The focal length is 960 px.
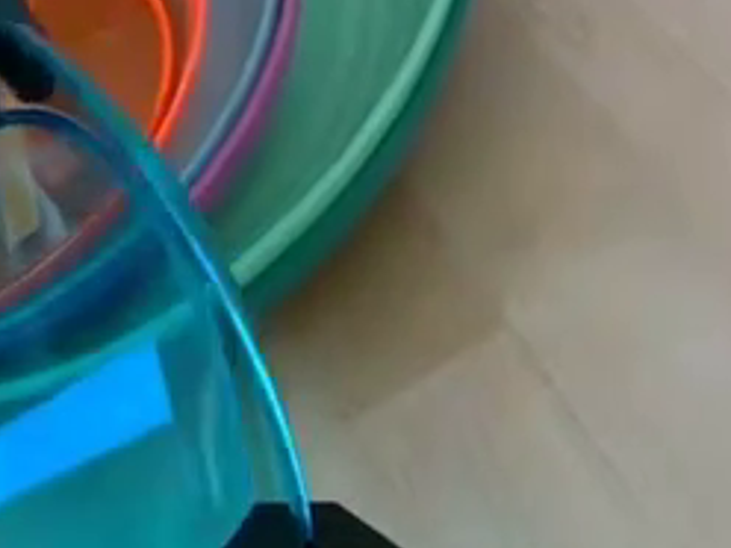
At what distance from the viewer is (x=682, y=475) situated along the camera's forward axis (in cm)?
20.7

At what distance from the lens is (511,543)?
20.9 cm

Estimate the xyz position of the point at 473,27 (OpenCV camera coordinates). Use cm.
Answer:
(2.8, -6.7, 28.1)

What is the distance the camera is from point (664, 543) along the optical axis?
0.20 m

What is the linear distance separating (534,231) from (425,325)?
0.03m

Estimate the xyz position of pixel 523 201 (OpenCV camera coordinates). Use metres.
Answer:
(0.037, -0.017, 0.248)

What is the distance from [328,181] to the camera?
8.42 inches

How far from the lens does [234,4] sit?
0.836 ft

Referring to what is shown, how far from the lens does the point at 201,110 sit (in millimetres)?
243

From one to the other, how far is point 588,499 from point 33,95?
13.9cm

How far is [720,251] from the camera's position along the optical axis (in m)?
0.23

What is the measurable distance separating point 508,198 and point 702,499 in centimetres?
8.6

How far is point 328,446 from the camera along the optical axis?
0.23m

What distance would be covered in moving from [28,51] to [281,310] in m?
0.12

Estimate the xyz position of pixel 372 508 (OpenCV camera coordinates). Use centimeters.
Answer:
(0.1, 5.5, 22.2)

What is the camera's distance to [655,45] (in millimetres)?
257

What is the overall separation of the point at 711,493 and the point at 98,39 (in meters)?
0.21
